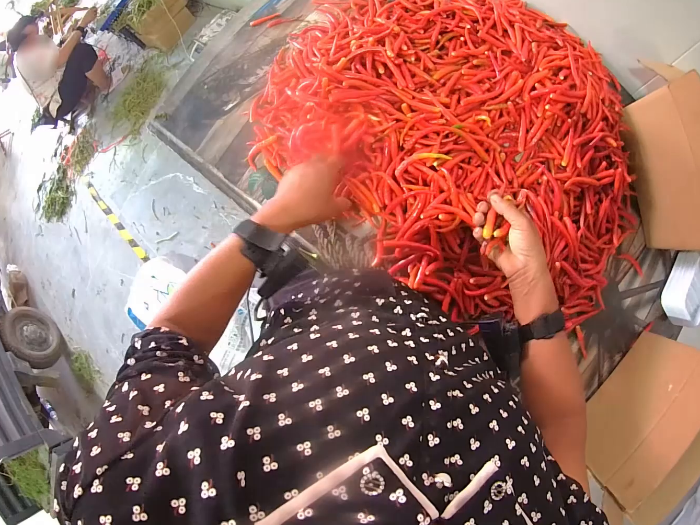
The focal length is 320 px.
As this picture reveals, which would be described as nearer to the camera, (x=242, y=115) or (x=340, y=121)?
(x=340, y=121)

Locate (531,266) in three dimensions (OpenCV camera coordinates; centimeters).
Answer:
(21.4, 0.4, 33.7)

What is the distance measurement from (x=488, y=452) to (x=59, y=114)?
2798 millimetres

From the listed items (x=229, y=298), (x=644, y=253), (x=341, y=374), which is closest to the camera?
(x=341, y=374)

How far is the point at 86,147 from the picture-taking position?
1.361 metres

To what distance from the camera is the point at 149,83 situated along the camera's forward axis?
1.309 meters

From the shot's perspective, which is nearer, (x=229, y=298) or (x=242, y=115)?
(x=229, y=298)

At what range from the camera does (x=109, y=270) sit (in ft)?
4.397

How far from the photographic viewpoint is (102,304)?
1307 mm

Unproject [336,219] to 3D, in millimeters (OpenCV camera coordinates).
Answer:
(-20, -67, 498)

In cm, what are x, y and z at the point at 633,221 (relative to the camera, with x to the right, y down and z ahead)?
(53.4, -8.0, 42.6)

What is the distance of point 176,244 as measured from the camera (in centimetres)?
126.8

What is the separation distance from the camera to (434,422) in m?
0.172

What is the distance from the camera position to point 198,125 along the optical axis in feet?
1.733

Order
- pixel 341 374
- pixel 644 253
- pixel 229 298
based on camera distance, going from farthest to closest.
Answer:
pixel 644 253 > pixel 229 298 > pixel 341 374

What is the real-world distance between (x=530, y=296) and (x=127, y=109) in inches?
79.03

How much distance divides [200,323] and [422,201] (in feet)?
1.075

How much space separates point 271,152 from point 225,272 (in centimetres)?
26.5

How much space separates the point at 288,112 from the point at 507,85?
0.356m

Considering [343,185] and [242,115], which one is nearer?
[343,185]

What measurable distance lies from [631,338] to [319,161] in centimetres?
64.5

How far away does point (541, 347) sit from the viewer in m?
0.309

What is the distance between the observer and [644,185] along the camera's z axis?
38.4cm
